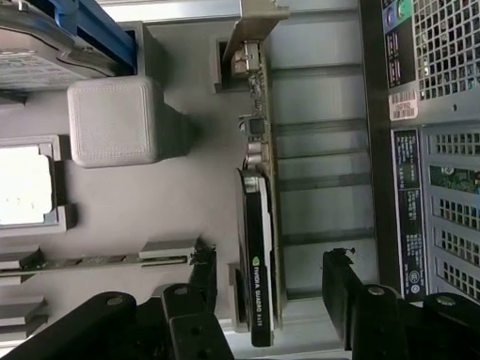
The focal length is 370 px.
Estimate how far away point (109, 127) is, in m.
0.116
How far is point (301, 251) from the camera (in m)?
0.269
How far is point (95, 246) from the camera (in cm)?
25.5
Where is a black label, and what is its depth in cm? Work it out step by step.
Position in the image: (406, 142)
Edges: (398, 216), (421, 215)
Size in the image = √((421 − 398)² + (216 − 215)²) = 23 px
Actual size ≈ 1.6 cm
Depth = focal length × actual size ÷ size in the image = 370 × 1.6 ÷ 23 = 25.7 cm
